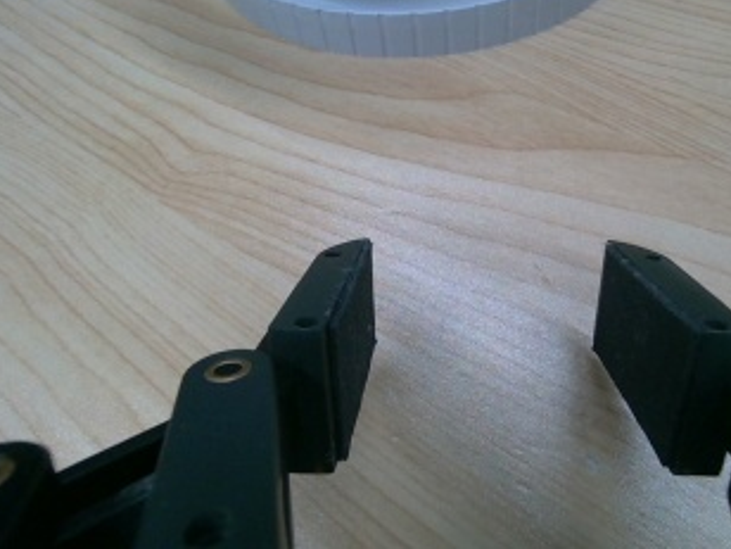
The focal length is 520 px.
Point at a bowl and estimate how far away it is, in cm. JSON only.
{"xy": [418, 15], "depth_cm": 15.8}
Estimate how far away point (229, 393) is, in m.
0.061
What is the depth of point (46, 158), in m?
0.152
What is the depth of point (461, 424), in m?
0.106
